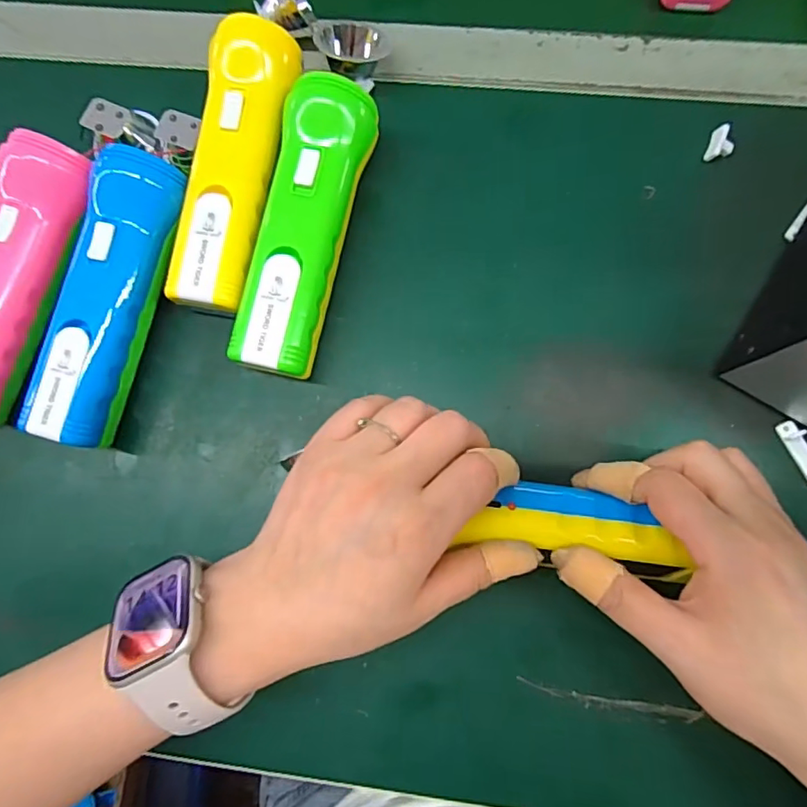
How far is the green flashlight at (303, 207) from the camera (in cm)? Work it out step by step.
Opposite edges: (344, 77), (265, 371)
Physical span: about 16.6 cm
Span in the image = sqrt((344 - 265)^2 + (371 - 77)^2) = 304 px
Focal length: about 520 px
Distance = focal length * physical span / span in the image = 520 * 16.6 / 304 = 28.4 cm
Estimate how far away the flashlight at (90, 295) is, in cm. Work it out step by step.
Opposite edges: (150, 153), (61, 443)
Physical span: about 16.6 cm
Span in the image = sqrt((150 - 61)^2 + (443 - 153)^2) = 303 px
Distance = focal length * physical span / span in the image = 520 * 16.6 / 303 = 28.5 cm
